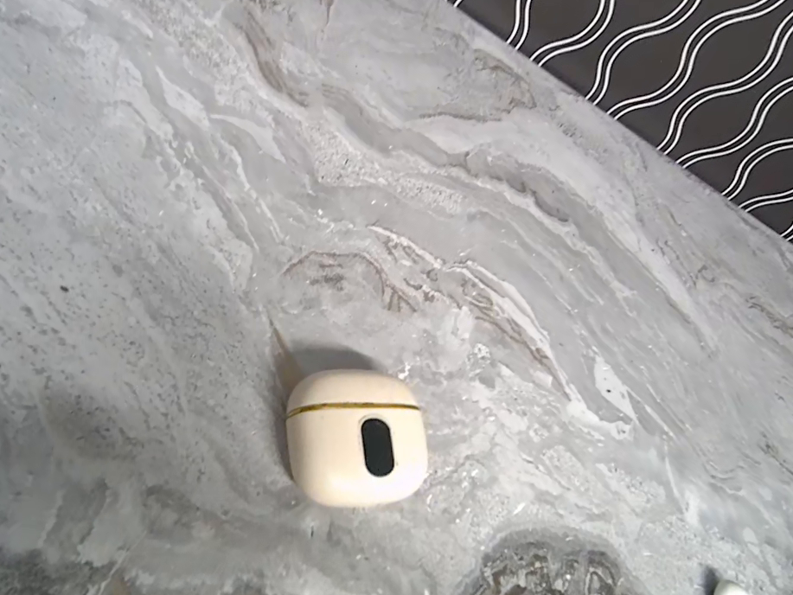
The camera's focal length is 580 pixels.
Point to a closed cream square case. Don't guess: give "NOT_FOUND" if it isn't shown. [354, 449]
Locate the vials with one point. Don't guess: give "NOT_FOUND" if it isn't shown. NOT_FOUND
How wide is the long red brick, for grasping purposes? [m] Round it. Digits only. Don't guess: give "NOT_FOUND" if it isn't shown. NOT_FOUND
